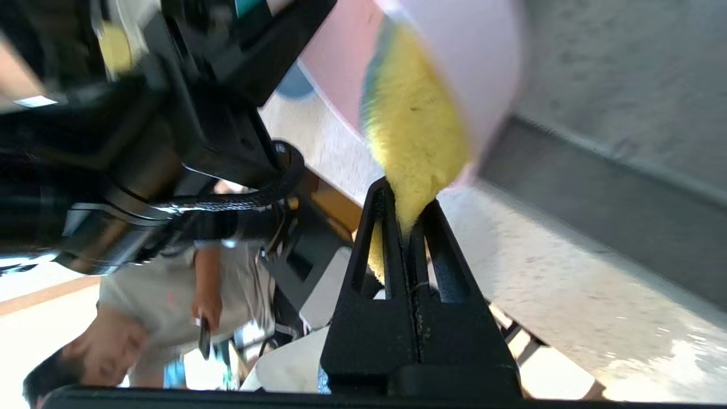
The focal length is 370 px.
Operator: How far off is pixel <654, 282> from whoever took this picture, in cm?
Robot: 25.9cm.
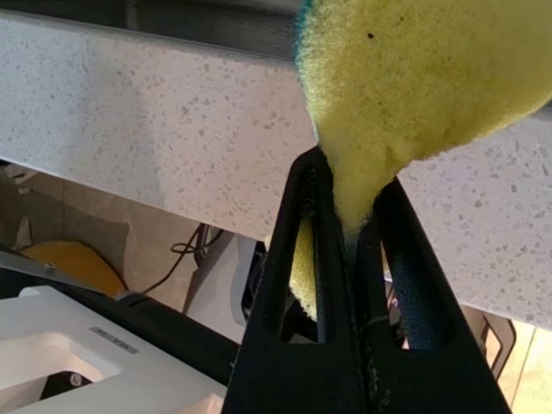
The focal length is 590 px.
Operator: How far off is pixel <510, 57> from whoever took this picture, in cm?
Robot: 10.0cm.
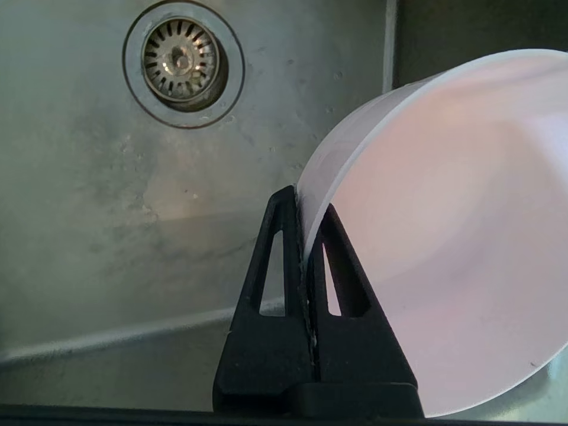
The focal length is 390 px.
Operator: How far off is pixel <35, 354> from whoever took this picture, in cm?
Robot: 32.6cm.
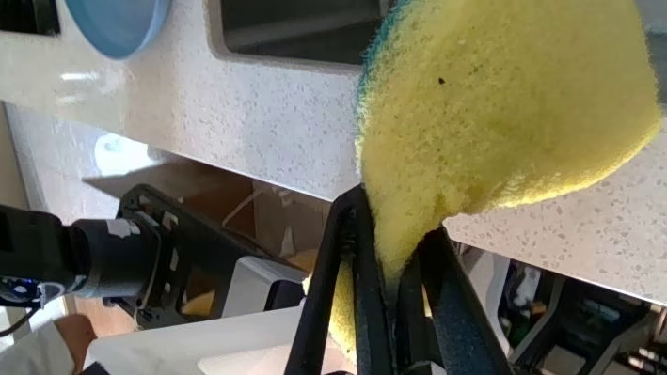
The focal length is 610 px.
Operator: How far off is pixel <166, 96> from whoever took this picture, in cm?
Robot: 61.6cm.
